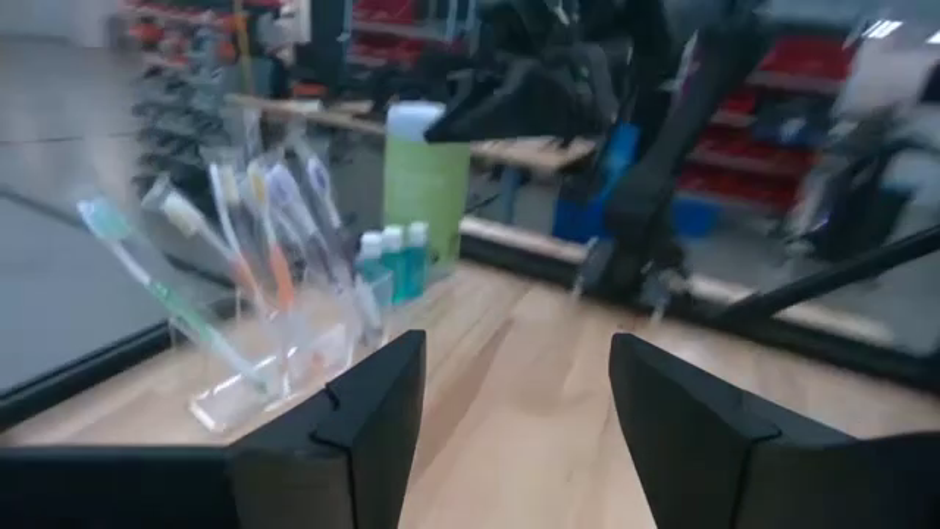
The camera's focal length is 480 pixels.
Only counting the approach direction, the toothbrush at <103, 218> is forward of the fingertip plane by 212 millimetres.
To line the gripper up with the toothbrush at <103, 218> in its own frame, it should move 260 millimetres to the left and 21 millimetres down.
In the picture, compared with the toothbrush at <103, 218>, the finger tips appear lower.
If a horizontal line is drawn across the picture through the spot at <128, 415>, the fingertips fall above it.
